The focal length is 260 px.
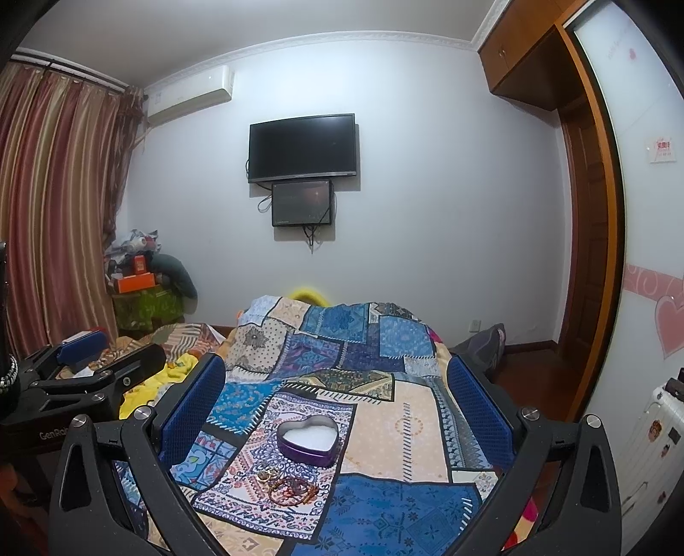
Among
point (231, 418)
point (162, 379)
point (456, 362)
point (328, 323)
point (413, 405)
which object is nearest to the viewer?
point (456, 362)

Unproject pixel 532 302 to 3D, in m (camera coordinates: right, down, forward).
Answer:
(1.543, 0.151, 1.612)

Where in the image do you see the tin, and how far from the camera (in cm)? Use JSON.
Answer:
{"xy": [307, 441], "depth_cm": 35.6}

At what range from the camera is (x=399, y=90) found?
4.751 feet

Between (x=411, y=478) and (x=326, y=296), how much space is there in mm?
1517

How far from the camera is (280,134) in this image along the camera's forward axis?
5.036 feet

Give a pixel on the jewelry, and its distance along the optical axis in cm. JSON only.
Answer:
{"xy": [286, 484], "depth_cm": 28.3}

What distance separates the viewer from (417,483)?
27.8 cm

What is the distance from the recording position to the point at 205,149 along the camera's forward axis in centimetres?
168.2

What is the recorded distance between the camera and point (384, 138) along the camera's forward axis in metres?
1.535

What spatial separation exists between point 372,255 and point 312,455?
1467mm

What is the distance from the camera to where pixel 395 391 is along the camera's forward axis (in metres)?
0.534

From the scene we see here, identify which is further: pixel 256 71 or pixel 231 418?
pixel 256 71

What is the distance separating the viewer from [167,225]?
1829 mm

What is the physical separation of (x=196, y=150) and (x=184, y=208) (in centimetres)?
47.4

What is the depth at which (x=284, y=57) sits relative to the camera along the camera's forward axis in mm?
1471

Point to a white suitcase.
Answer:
(650, 449)

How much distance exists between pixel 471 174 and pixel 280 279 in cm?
150.9

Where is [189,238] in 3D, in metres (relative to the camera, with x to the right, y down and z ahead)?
(-1.122, -0.351, 1.823)

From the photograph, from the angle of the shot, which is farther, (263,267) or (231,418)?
(263,267)
